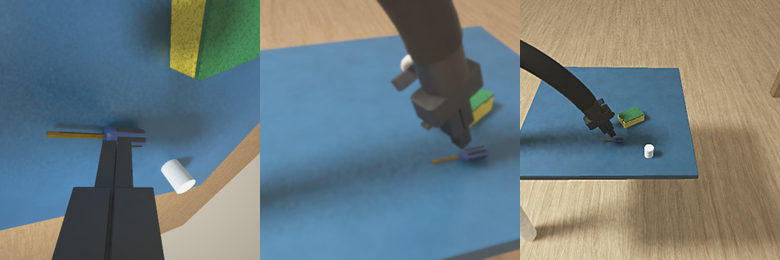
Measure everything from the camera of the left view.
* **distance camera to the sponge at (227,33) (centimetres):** 9.9
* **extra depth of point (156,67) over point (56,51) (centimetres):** 4.0
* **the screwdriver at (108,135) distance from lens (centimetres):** 13.8
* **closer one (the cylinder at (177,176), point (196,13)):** point (196,13)
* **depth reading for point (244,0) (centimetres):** 9.0
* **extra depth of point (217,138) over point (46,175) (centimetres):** 12.1
